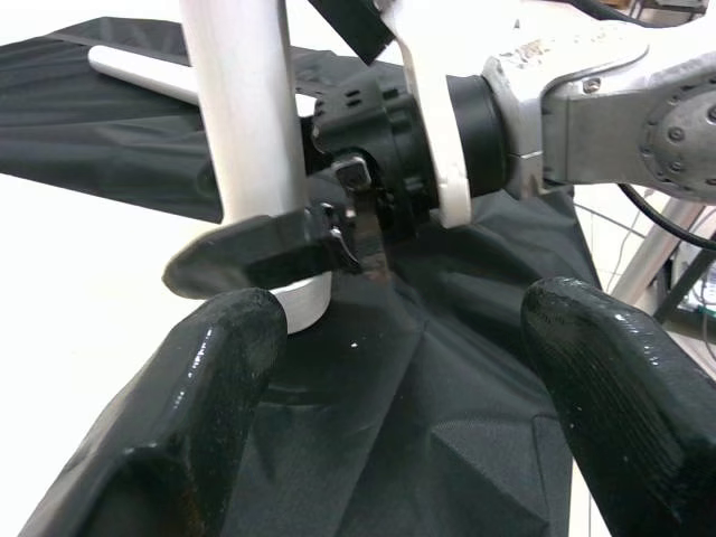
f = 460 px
What depth would a depth sensor at the camera report for pixel x=112, y=85?
(A) 28.9 inches
(B) 93.4 inches
(C) 51.9 inches
(D) 16.0 inches
-> (D) 16.0 inches
Depth to pixel x=281, y=271, please.
(A) 24.8 inches
(B) 6.3 inches
(C) 49.1 inches
(D) 12.5 inches
-> (B) 6.3 inches
If you measured from the camera, would pixel x=562, y=222 or pixel x=500, y=59 be closer?
(A) pixel x=562, y=222
(B) pixel x=500, y=59
-> (B) pixel x=500, y=59
What's the depth of pixel x=273, y=190 in this frame?
(A) 7.4 inches
(B) 4.2 inches
-> (A) 7.4 inches
Range to pixel x=365, y=238?
(A) 12.4 inches
(B) 24.7 inches
(C) 3.1 inches
(D) 6.2 inches
-> (D) 6.2 inches
